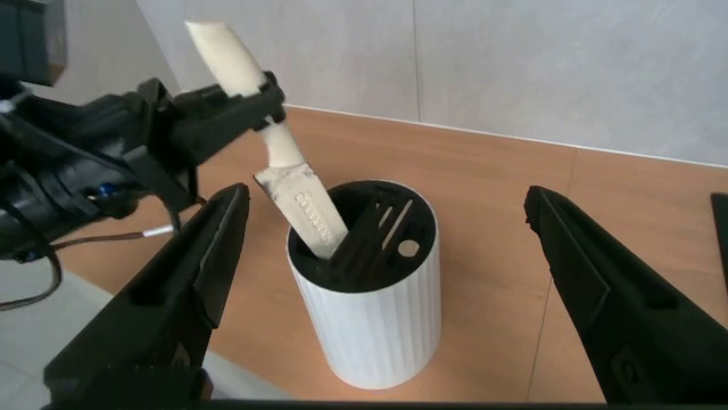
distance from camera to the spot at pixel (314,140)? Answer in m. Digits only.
0.850
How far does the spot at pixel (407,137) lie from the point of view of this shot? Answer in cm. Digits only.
79.9
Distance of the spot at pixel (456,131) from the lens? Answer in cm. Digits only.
77.8
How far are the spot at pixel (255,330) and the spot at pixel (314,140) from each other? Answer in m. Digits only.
0.469
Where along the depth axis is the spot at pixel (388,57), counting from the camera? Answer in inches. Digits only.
29.0
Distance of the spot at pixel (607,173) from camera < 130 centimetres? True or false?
true
